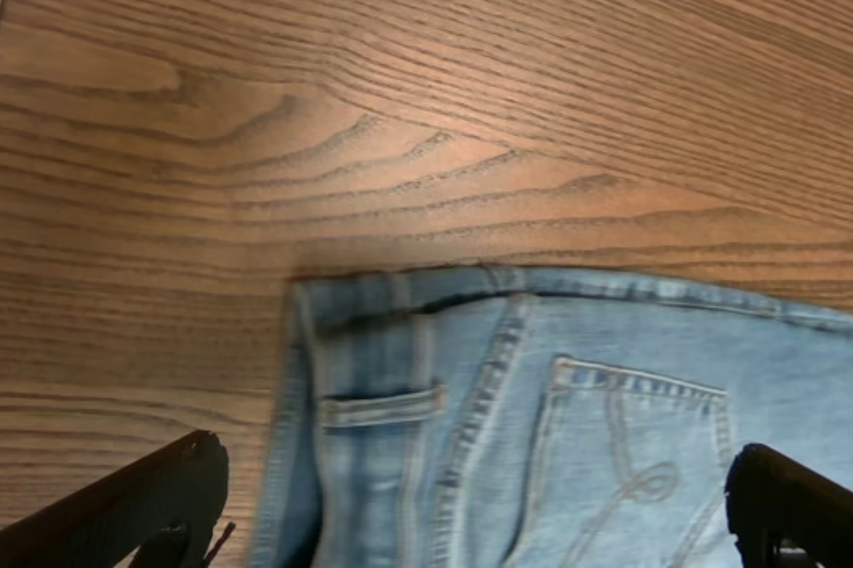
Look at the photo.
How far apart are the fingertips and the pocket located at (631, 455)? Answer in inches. 9 in
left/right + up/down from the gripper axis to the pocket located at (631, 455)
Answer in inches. right by 3 in, then down by 6 in
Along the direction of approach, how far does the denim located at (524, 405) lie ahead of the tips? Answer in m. 0.14 m
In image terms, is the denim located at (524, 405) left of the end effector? nope
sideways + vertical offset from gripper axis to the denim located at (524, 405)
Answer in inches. right by 1 in, then down by 4 in
